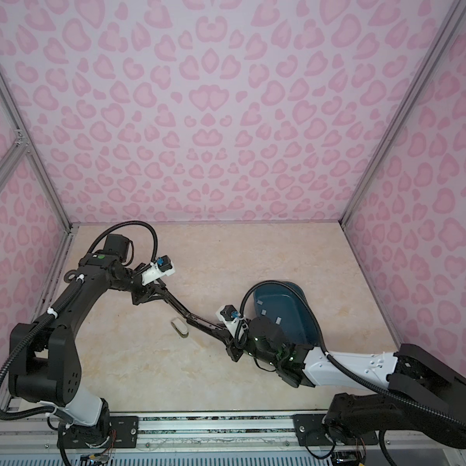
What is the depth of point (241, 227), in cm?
122.6
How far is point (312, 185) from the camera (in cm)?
113.1
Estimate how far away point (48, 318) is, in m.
0.466
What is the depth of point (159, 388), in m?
0.824
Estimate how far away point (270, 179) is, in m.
1.112
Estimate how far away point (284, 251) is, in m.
1.140
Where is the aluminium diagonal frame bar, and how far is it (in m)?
(0, 173), 0.817 m
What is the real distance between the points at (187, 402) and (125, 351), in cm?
23.7
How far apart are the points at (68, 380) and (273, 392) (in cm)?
58.7
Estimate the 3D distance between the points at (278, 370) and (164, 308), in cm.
45.0
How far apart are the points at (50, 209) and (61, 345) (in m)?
0.858
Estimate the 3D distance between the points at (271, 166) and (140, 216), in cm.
56.5
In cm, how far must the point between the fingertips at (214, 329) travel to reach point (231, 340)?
9.5
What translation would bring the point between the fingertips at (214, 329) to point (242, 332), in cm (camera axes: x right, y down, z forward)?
6.4, -1.2, -8.1
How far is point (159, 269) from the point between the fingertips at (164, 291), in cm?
13.0
